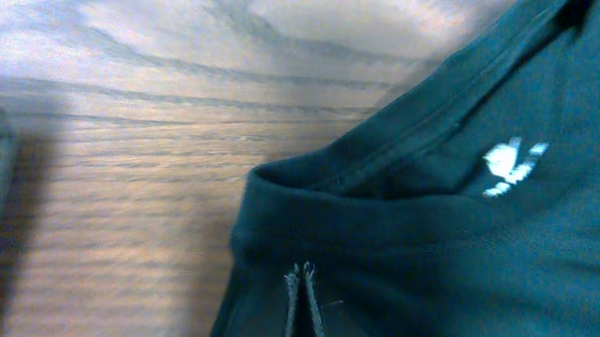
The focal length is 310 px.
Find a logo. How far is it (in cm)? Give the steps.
Location: (501, 157)
Opposite edges: (497, 145), (522, 179)
Span in the image = sqrt((522 - 497)^2 + (179 - 145)^2) = 42 px
Real span ≈ 1.5 cm
Depth = focal length * real span / span in the image = 310 * 1.5 / 42 = 11.1 cm
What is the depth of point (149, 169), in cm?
11.8
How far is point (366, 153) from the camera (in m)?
0.12
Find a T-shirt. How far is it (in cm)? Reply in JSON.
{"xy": [415, 232], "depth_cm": 10.7}
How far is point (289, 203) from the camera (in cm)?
10.9
